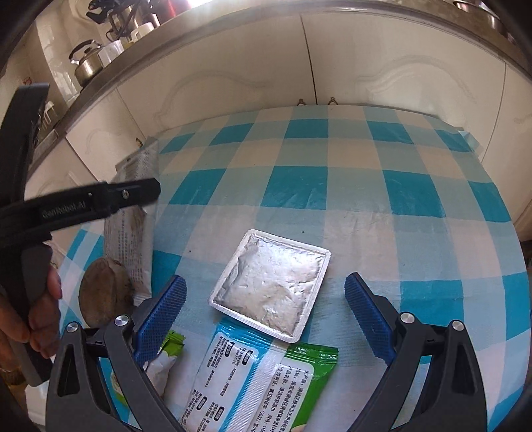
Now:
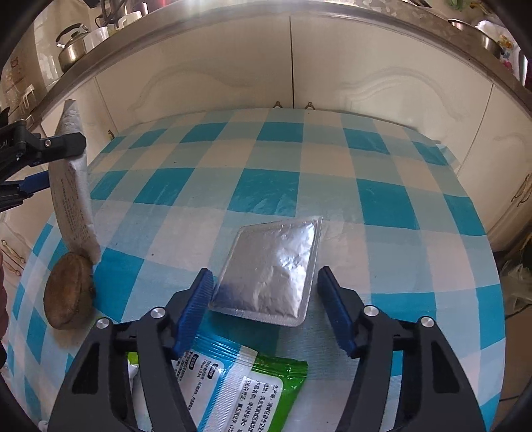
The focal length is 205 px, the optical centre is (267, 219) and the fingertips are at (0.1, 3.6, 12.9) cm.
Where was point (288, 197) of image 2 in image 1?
[318, 191]
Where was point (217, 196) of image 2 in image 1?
[249, 194]
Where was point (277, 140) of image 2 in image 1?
[304, 137]
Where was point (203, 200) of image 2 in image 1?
[236, 199]
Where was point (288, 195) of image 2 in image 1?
[318, 189]
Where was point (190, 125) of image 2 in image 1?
[217, 128]
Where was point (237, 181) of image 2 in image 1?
[268, 179]
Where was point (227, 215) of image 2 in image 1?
[260, 211]
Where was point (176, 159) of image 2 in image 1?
[206, 161]
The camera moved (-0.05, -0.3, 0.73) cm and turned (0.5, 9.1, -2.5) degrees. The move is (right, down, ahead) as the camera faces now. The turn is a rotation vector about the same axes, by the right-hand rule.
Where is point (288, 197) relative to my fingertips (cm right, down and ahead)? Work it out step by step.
In image 1: (318, 191)
Lens distortion: small
With the camera's turn undone = (318, 191) rotated by (-0.5, -9.1, 2.5) degrees = (286, 195)
Shift in x = 286 - 288 = -2 px, too small to triangulate
Depth ≈ 16.9 cm
Right of the camera = (x - centre x) · depth / focal length = (288 - 267) · 16.9 / 205 = 1.7 cm
Down from the camera = (y - centre y) · depth / focal length = (197 - 219) · 16.9 / 205 = -1.8 cm
Offset = (right, down, depth) - fingertips = (1.7, -1.8, 16.9) - (0.1, 3.6, 12.9) = (1.6, -5.4, 4.0) cm
Would the fingertips close on that exact spot? no
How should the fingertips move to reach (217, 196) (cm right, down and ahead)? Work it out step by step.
In image 1: (249, 194)
Lens distortion: small
With the camera's turn undone = (249, 194) rotated by (-0.5, -9.1, 2.5) degrees = (217, 194)
Shift in y = 194 - 196 = -2 px, too small to triangulate
Depth ≈ 17.4 cm
Right of the camera = (x - centre x) · depth / focal length = (217 - 267) · 17.4 / 205 = -4.2 cm
Down from the camera = (y - centre y) · depth / focal length = (196 - 219) · 17.4 / 205 = -2.0 cm
Offset = (right, down, depth) - fingertips = (-4.2, -2.0, 17.4) - (0.1, 3.6, 12.9) = (-4.3, -5.6, 4.5) cm
Would the fingertips close on that exact spot? no
